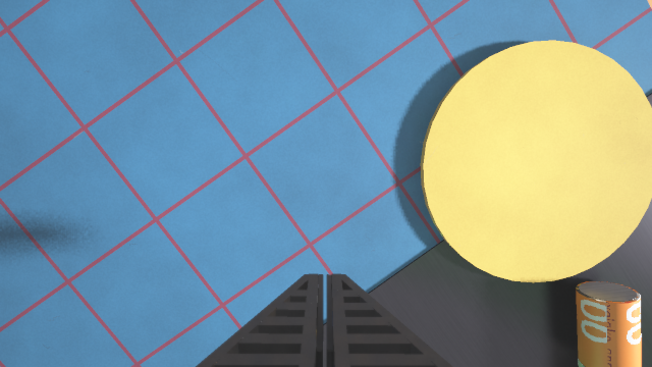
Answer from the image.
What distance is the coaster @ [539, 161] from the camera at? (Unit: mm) 149 mm
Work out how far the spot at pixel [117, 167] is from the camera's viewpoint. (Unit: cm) 14.8 cm
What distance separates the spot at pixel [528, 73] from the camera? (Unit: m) 0.145 m
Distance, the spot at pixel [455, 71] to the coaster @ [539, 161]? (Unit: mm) 50 mm
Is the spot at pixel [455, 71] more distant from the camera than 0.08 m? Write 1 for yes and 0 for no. 1
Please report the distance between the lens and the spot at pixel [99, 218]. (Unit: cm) 15.0 cm
